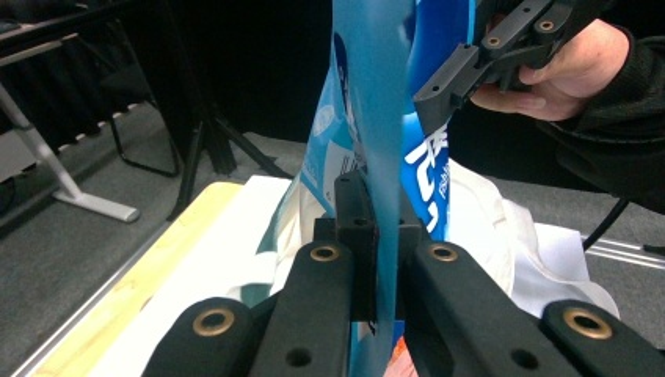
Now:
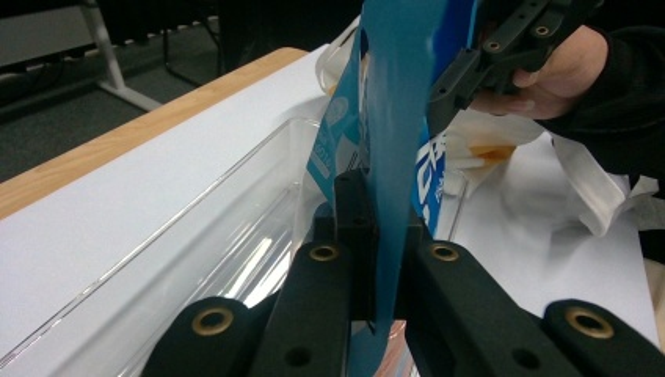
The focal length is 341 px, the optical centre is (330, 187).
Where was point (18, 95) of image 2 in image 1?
out of view
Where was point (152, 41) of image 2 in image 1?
[104, 130]
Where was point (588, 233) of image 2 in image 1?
out of view
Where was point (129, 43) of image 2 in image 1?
[80, 138]
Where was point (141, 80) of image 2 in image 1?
[99, 179]
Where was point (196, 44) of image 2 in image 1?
[150, 122]
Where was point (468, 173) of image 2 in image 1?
out of view
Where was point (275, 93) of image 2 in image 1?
[198, 279]
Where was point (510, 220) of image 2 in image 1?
out of view
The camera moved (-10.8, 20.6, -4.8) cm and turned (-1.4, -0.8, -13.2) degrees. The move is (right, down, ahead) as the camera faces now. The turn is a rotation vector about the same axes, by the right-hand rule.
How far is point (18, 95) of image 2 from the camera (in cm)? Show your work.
In image 1: out of view, so can't triangulate
Depth by eye ≈ 152.5 cm
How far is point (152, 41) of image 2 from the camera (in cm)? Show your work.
In image 1: (104, 130)
Lens distortion: small
Without the rotation = (104, 130) rotated by (1.4, 0.8, 13.2) degrees = (129, 72)
Shift in y = 72 − 41 = 31 px
Pixels from centre = 72 − 187 = -115 px
Depth = (focal length × move down − pixels from centre × move ahead) / shift = (341 × 20.6 − (-115) × (-4.8)) / 31 = (7024.6 − 552) / 31 = 6472.6 / 31 = 208.8 cm
